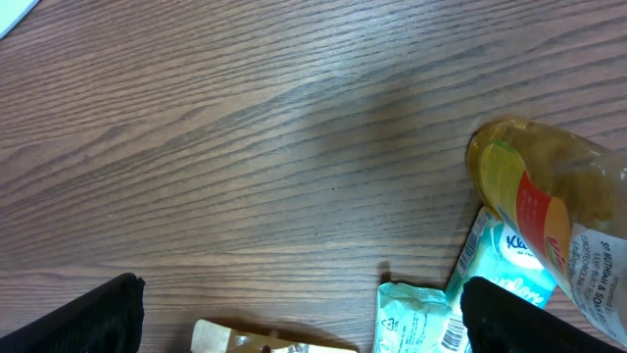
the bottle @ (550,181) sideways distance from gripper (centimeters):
right by 8.6
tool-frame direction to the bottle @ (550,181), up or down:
up
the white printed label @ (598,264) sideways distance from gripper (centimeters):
right by 8.1
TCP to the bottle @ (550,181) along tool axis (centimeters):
3.1
